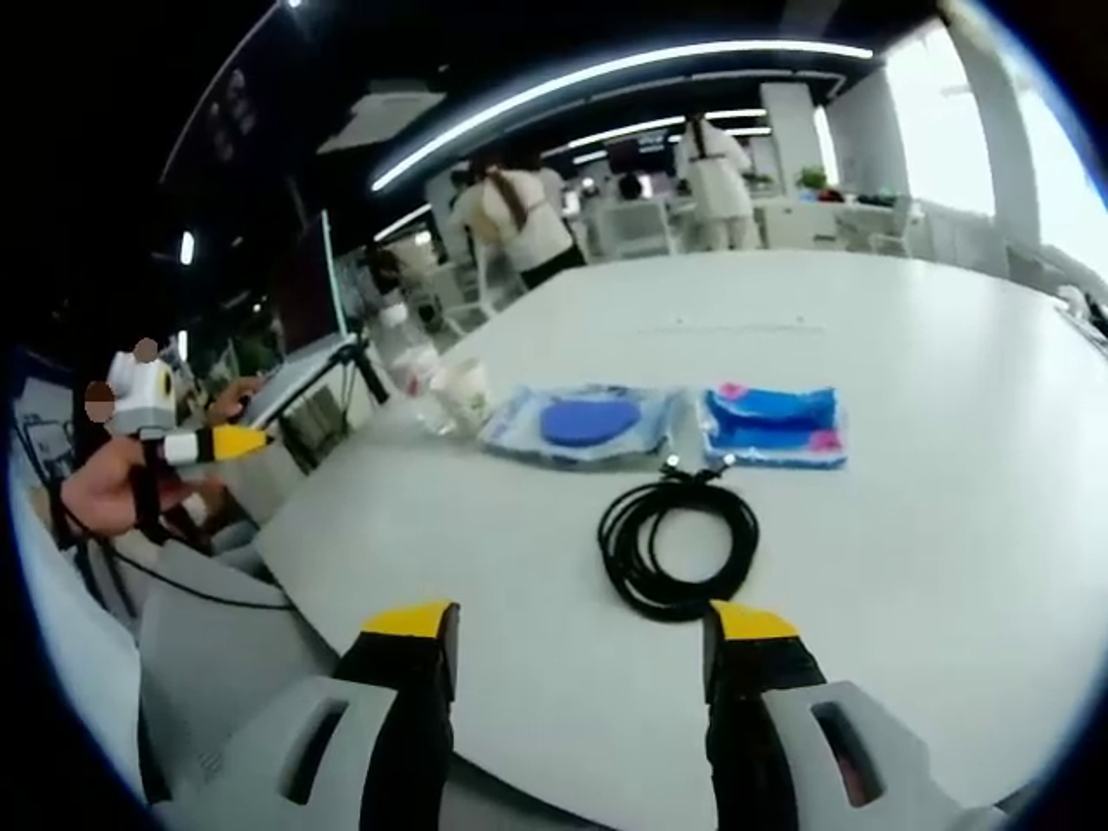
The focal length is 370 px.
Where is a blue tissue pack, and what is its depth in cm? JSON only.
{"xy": [767, 428], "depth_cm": 28.8}
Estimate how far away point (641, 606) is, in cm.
20.4
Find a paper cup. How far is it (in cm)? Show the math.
Position in the image: (459, 385)
Edges: (446, 409), (487, 380)
Apparent size = √((487 − 446)² + (409 − 380)²) = 50 px
Real size ≈ 5.7 cm
Depth = focal length × real size / apparent size = 370 × 5.7 / 50 = 42.2 cm
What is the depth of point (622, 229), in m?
2.416
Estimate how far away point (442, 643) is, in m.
0.076
